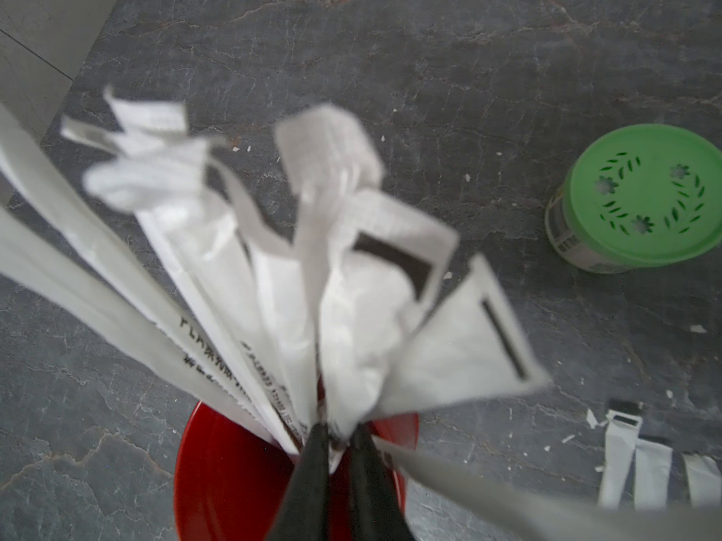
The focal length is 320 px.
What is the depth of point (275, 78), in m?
0.302
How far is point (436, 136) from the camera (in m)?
0.248
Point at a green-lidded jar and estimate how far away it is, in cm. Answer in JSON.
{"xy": [643, 207], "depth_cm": 16.1}
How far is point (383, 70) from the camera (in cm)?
27.2
